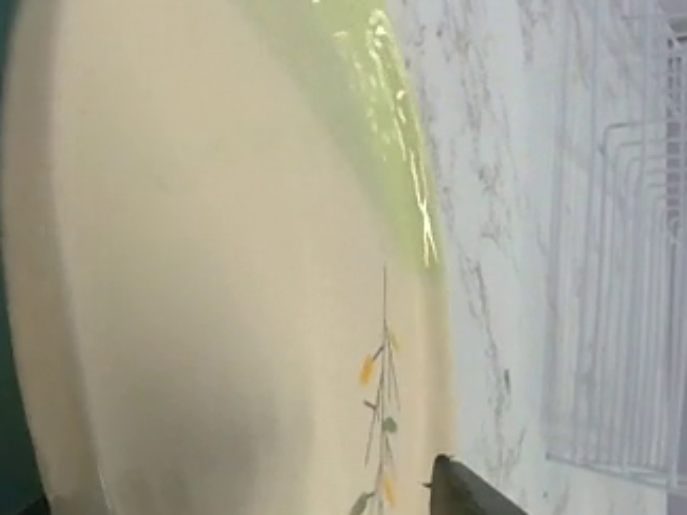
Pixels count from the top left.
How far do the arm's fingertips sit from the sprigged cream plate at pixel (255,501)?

about 2.4 cm

